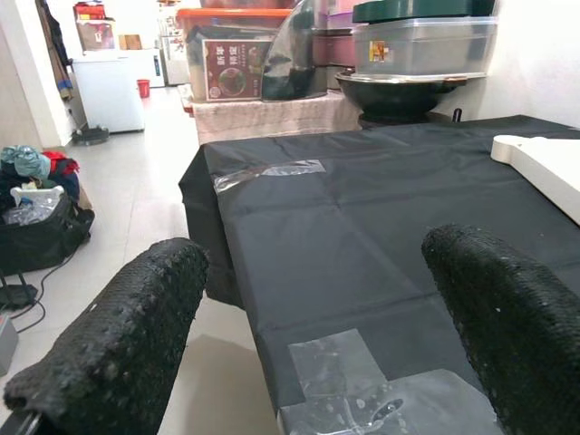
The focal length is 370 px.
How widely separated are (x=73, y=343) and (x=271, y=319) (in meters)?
0.25

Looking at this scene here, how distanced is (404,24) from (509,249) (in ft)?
3.32

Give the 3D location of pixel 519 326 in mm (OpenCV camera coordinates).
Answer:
(41, 20, 66)

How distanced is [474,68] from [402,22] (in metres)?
0.26

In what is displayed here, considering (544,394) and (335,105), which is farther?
(335,105)

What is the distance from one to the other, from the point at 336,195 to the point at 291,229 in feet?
0.37

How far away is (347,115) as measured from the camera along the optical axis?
1318mm

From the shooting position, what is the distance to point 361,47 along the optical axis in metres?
1.11

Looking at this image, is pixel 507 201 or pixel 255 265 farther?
pixel 507 201

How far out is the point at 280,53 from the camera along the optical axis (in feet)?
3.95

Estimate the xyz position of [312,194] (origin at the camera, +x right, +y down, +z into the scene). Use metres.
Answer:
(0.028, -0.029, 0.514)

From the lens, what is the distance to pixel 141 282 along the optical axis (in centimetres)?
7.2

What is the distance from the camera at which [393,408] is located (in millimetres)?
229

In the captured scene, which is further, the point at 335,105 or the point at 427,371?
the point at 335,105

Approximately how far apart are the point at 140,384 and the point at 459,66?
1.15 metres

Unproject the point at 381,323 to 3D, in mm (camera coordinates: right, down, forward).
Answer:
(71, 86, 292)

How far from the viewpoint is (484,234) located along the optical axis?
3.40 inches

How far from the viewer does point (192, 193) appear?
0.79m

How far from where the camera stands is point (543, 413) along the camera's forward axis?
0.06 m

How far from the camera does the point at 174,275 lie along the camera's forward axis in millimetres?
81

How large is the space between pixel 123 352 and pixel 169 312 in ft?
0.06

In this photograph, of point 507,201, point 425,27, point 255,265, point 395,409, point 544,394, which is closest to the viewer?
point 544,394

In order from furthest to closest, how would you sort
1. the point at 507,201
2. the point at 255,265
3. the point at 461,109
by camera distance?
the point at 461,109 → the point at 507,201 → the point at 255,265
